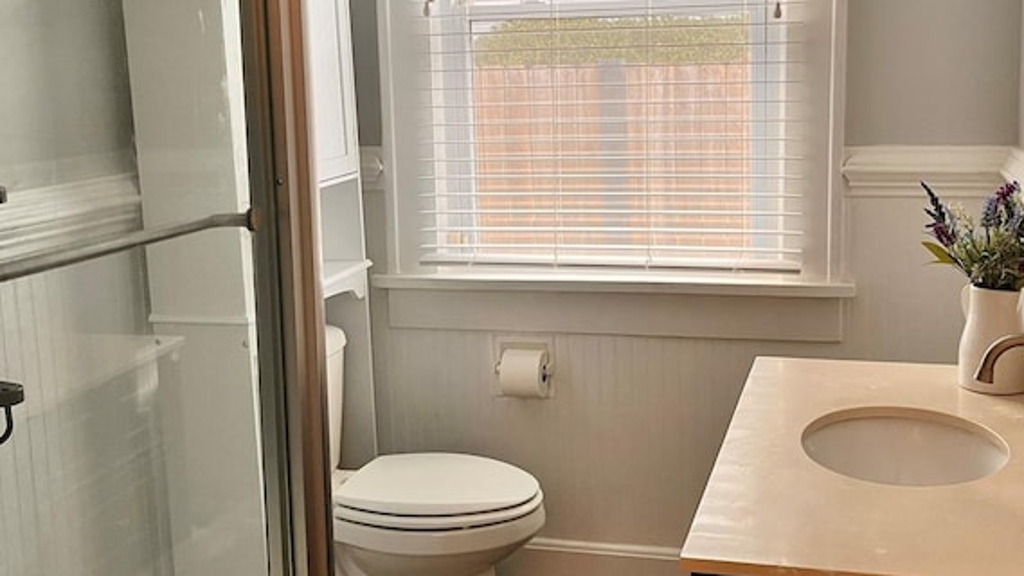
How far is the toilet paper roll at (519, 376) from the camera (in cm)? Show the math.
Opposite edges: (495, 372), (550, 372)
True size ≈ 12.9 cm
Size in pixels = 550 - 495 = 55 px
Focal length ≈ 1200 px
Depth = focal length · true size / size in pixels = 1200 · 12.9 / 55 = 281.5 cm
